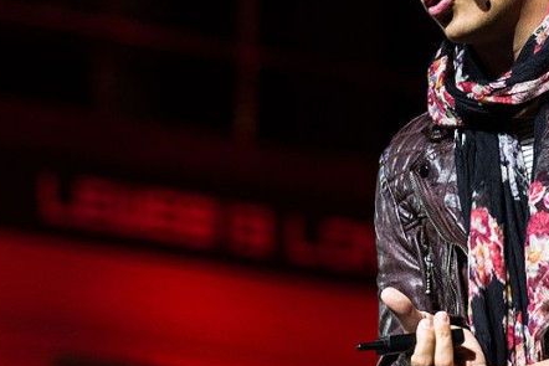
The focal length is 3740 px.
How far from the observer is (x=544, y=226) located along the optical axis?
4.97 meters

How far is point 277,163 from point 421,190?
1091 cm

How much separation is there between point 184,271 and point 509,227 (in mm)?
10738

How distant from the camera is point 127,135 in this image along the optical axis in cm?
1581

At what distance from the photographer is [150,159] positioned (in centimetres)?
1591

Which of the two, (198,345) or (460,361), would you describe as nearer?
(460,361)

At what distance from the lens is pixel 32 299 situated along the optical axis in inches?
588

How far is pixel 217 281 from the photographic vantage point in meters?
16.0

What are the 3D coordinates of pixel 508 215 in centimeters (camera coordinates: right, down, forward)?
(32, 4, 514)

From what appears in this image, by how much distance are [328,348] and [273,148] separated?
96cm

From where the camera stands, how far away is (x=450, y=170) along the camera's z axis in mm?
5452

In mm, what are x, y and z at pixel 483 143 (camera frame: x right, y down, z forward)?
(296, -56, 5286)

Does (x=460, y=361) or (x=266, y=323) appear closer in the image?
(x=460, y=361)

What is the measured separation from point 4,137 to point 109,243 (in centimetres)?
68

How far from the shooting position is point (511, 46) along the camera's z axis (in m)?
5.41

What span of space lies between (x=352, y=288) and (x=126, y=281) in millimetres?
1351

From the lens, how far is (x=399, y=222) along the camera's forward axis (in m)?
5.67

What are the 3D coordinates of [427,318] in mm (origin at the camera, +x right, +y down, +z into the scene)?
(195, 172, 4748)

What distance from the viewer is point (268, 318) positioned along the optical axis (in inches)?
629

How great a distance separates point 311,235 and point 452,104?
436 inches

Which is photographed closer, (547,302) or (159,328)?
(547,302)
